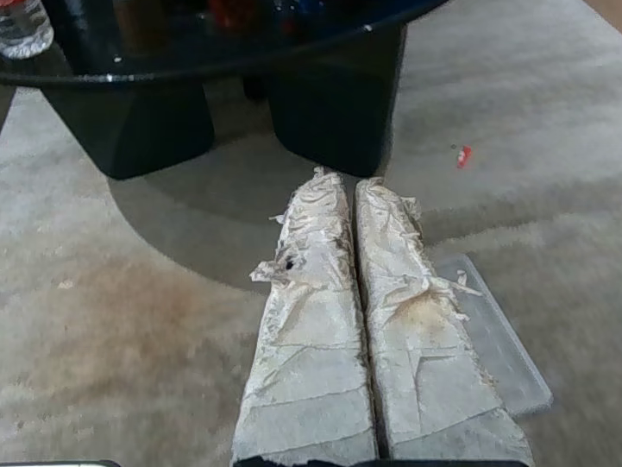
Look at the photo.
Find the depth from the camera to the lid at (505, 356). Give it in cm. Around 78.9 cm.
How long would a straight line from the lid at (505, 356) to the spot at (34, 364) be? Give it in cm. Around 71.2 cm.
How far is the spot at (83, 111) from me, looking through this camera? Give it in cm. Around 102.0 cm.
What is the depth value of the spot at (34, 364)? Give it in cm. Around 86.1 cm.
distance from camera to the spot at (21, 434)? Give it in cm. Around 78.4 cm.
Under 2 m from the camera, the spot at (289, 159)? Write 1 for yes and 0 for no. 1
